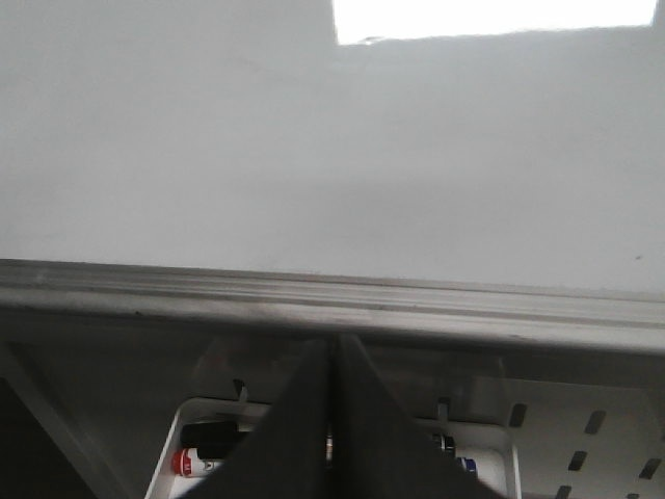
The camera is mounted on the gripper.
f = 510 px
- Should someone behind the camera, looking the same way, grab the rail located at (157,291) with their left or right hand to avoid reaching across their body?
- left
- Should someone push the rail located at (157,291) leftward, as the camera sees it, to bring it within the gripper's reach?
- no
